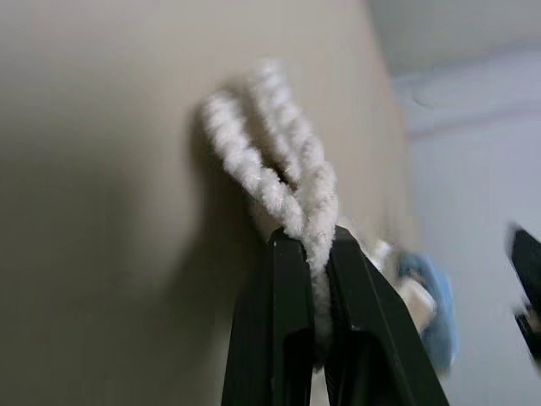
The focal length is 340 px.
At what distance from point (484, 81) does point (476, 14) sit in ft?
0.540

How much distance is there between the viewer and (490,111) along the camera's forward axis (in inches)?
33.43

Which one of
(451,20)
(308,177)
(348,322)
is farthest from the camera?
(451,20)

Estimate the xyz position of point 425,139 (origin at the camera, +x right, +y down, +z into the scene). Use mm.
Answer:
(410, -169, 890)

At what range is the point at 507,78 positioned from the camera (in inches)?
33.46

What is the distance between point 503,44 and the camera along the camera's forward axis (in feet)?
2.864

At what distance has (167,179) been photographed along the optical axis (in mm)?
97

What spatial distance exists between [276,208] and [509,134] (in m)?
0.963

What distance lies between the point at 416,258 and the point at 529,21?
0.805m

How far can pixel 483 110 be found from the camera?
85.5 cm

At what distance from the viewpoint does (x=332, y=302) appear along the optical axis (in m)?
0.067

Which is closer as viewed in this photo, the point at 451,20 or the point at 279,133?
the point at 279,133

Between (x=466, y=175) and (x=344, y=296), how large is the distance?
912 mm

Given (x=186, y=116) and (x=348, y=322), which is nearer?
(x=348, y=322)

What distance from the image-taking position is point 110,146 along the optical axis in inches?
3.23

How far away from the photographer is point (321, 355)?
0.067m

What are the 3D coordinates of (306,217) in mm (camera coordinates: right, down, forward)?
(9, 3, 81)

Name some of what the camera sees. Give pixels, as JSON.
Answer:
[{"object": "light blue towel", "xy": [442, 316]}]
